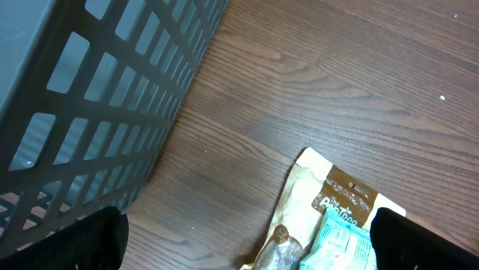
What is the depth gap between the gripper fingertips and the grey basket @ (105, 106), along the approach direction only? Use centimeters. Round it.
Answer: Around 8cm to go.
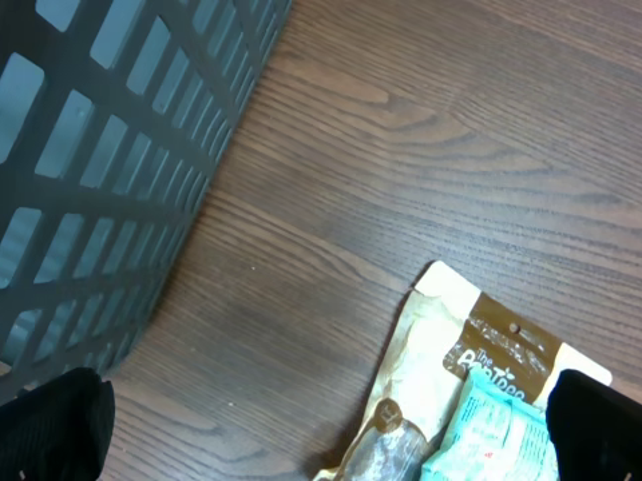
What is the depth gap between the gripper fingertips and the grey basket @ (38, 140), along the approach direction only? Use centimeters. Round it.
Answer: Around 5cm to go.
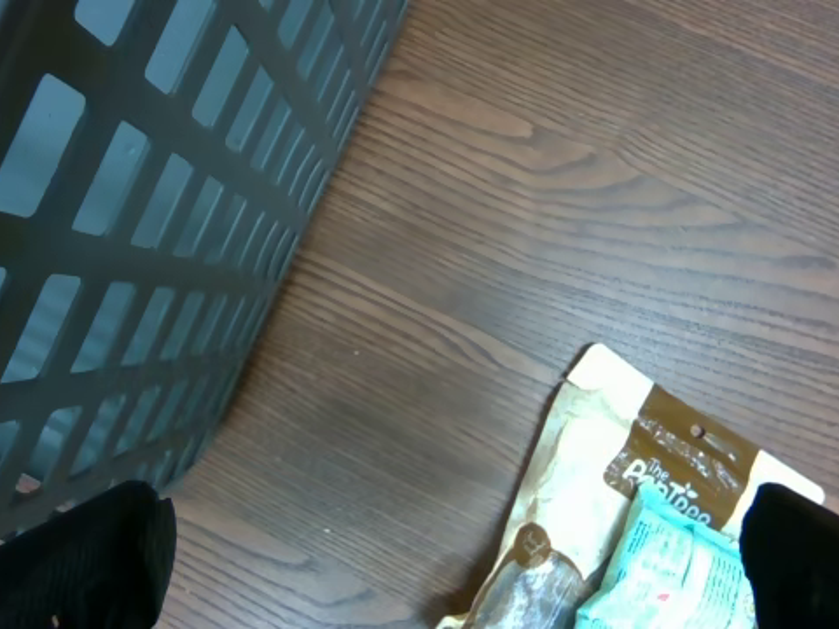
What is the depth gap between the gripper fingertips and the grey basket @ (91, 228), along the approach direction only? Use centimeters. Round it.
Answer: Around 6cm to go.
